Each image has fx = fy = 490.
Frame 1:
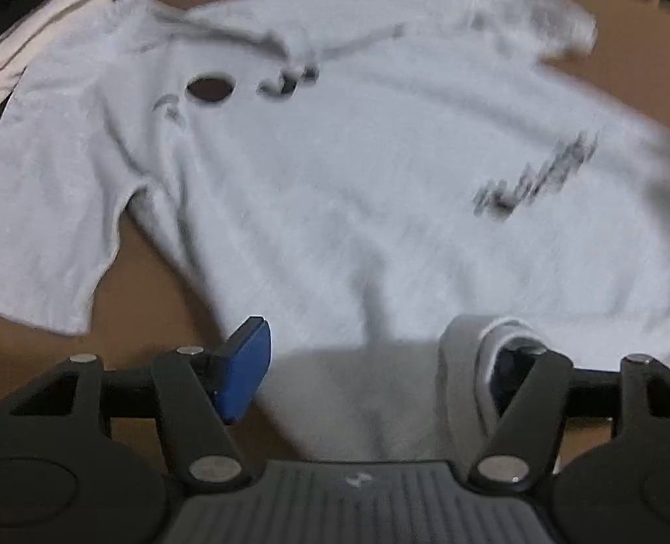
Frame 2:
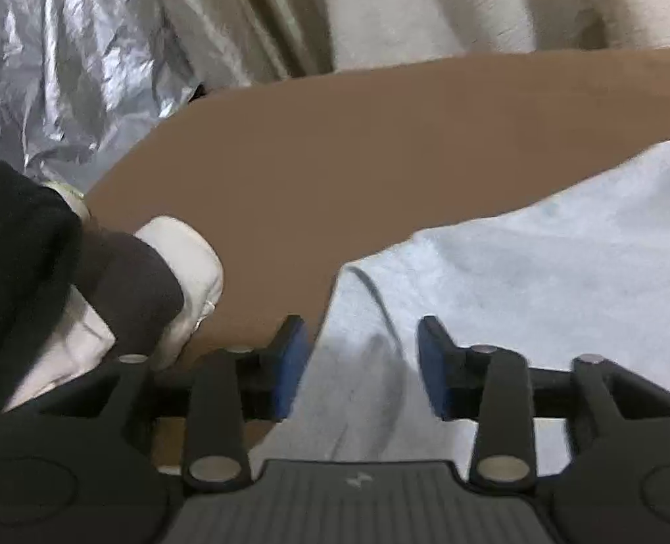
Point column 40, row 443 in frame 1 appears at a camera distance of 64 millimetres.
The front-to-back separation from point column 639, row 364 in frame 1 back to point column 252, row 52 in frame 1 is 341 millimetres.
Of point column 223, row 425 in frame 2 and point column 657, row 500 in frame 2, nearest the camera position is point column 657, row 500 in frame 2.
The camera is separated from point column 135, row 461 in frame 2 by 63 millimetres.
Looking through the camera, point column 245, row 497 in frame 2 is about 59 millimetres away.
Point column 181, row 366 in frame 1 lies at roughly 100 millimetres from the camera.
